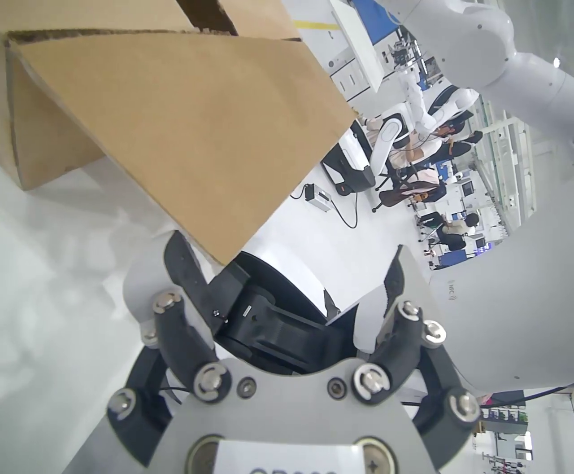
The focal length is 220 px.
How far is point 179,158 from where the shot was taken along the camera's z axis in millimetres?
102

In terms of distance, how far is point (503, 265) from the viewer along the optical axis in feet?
0.99

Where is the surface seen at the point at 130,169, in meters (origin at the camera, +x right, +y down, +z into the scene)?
(-0.067, -0.028, 0.085)

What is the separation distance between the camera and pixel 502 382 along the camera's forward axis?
10.66 inches

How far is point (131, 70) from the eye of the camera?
0.10 m

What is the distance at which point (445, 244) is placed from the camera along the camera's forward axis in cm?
513.9

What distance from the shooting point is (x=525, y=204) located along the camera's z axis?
4.86 meters

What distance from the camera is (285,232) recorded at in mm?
1466

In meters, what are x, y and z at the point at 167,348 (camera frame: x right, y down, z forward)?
(-0.039, 0.034, 0.064)

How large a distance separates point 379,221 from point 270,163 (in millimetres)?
3039

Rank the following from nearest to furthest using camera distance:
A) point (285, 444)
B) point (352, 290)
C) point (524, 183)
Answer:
1. point (285, 444)
2. point (352, 290)
3. point (524, 183)

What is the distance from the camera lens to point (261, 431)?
2.05 inches

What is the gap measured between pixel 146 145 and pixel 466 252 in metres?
6.64

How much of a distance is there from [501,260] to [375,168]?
180.3cm

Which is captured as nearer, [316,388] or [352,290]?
[316,388]

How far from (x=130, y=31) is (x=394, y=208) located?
404.7 centimetres

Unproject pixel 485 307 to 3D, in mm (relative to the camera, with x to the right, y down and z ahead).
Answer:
(278, 102, 293)

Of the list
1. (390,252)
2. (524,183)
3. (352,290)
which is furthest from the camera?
(524,183)

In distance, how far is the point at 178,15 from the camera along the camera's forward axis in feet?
0.41

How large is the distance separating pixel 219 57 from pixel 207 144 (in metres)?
0.08

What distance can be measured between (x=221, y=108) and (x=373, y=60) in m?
1.97

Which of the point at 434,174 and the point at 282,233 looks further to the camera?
the point at 434,174

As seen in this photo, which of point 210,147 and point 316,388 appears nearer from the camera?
point 316,388
